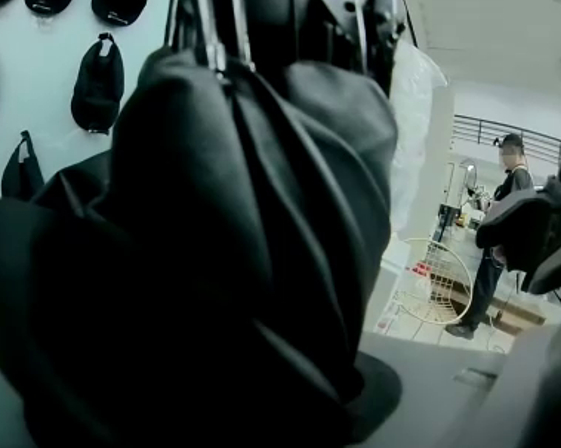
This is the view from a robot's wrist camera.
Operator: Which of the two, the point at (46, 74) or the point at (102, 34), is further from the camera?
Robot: The point at (102, 34)
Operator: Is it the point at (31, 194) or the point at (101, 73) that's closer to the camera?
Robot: The point at (31, 194)
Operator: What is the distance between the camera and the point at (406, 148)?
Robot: 448 millimetres
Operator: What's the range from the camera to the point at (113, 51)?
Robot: 378 millimetres
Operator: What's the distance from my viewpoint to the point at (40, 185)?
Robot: 338 millimetres
